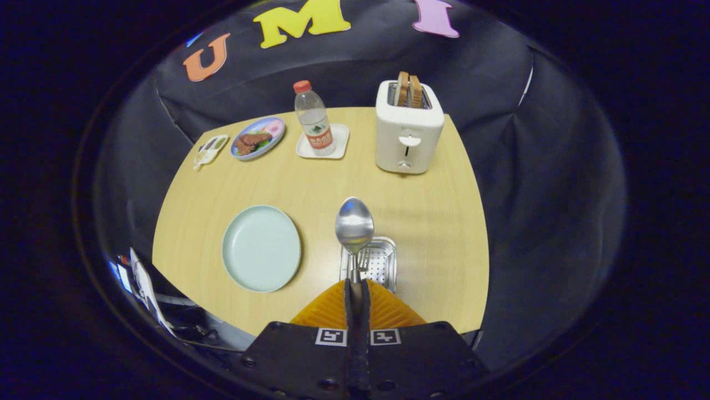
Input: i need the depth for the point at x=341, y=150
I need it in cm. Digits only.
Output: 43.4
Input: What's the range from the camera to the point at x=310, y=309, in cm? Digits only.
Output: 8.7
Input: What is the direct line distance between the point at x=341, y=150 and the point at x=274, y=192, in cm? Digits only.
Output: 20.6
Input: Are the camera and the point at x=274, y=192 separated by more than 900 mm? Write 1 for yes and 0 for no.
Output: 0
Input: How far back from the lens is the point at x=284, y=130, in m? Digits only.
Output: 0.477
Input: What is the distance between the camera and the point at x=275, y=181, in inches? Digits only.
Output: 16.2
